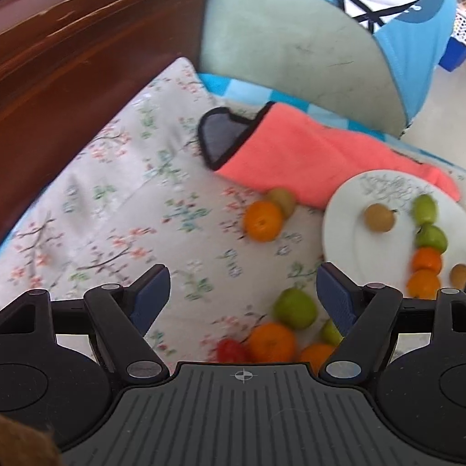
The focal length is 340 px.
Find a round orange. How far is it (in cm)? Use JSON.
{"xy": [263, 215], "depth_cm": 27.7}
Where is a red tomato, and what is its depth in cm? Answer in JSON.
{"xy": [230, 351], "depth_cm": 20.9}
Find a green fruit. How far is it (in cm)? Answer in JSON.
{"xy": [296, 310], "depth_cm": 22.9}
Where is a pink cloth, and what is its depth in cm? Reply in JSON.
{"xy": [296, 154], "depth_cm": 32.8}
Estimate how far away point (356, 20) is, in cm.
35.5
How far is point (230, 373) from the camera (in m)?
0.057
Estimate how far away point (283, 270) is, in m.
0.275
